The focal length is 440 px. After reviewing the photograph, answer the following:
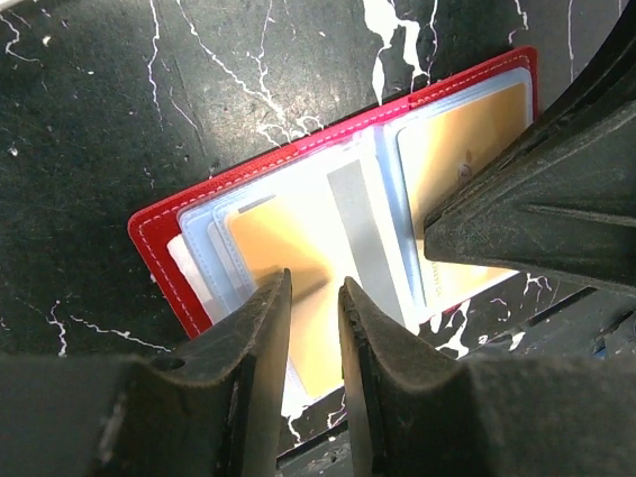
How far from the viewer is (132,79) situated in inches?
4.57

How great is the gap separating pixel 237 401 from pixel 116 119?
0.292 feet

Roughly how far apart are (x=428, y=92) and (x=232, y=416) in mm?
131

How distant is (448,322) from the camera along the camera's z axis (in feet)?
0.715

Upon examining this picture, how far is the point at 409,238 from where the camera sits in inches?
6.66

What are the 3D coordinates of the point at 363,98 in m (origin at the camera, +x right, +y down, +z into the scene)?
(0.015, -0.047, 0.148)

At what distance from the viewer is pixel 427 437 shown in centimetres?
4.4

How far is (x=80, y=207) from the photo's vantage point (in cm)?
12.4

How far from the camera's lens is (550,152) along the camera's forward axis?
0.422 feet

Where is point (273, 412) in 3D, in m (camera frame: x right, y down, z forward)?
(-0.011, 0.043, 0.109)

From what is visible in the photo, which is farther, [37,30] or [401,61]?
[401,61]

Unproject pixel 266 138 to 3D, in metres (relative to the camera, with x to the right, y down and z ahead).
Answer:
(-0.016, -0.032, 0.139)

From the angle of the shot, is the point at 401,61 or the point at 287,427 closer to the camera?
the point at 401,61

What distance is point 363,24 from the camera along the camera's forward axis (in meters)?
0.137

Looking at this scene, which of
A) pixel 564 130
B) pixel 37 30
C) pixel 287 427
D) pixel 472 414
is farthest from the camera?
pixel 287 427

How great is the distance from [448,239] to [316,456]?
136 millimetres

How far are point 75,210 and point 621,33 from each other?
0.169m

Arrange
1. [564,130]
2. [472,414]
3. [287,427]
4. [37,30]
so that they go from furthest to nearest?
1. [287,427]
2. [564,130]
3. [37,30]
4. [472,414]

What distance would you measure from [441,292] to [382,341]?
4.34 inches

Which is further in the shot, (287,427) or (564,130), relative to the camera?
(287,427)

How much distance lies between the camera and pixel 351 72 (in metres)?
0.142

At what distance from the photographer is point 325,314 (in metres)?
0.165

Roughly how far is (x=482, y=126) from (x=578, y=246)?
0.054 metres
